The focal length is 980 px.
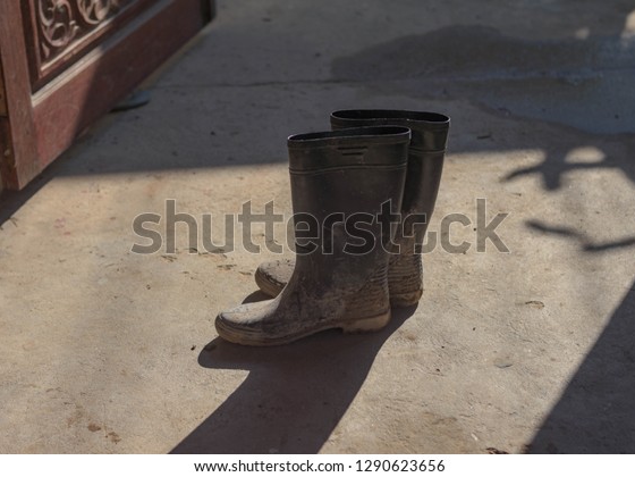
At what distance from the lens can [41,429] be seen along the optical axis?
2.31 metres

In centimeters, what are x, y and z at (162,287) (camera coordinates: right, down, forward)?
(-46, 15, 292)

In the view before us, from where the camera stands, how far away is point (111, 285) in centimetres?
293

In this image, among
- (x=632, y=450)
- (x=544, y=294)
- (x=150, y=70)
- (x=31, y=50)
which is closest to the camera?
(x=632, y=450)

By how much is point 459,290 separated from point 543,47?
92.1 inches

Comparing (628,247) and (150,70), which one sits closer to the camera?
(628,247)

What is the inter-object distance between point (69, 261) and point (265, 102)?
1.49 m

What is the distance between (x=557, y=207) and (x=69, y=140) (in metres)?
1.82

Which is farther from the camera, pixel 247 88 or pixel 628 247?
pixel 247 88

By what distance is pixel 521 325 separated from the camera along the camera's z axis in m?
2.70

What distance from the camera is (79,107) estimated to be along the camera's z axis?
3791mm

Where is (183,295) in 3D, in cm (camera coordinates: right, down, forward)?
(-39, 17, 288)

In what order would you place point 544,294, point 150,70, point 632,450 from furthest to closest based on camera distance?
point 150,70 > point 544,294 > point 632,450

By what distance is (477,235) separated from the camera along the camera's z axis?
318 cm

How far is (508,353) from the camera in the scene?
2.58 meters

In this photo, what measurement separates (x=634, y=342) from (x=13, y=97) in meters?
2.12

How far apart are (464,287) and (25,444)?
1.31m

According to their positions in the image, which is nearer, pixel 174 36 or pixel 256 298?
pixel 256 298

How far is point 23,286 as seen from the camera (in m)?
2.92

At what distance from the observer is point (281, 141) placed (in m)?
3.90

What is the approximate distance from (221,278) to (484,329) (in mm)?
809

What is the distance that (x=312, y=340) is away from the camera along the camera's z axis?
2650 millimetres

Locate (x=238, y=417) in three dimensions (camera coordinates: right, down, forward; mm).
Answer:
(-187, 425, 2340)
